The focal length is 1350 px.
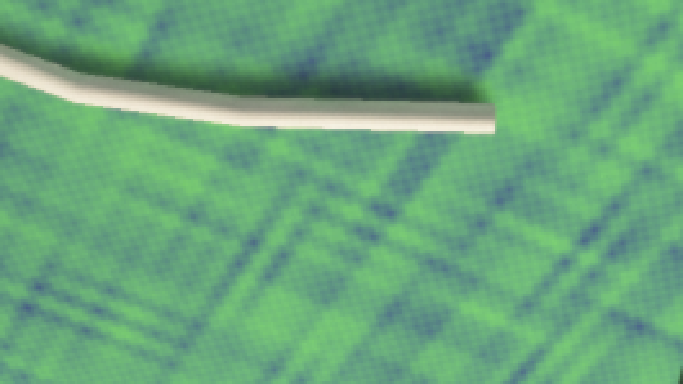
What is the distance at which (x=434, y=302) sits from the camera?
23.9cm

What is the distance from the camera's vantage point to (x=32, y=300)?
0.24m

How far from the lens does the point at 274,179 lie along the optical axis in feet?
0.73

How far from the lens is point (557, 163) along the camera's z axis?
22.0 cm

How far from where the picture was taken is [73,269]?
0.24 metres

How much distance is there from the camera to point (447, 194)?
0.22m

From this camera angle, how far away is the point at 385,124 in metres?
0.21

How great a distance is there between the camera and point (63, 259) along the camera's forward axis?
235mm
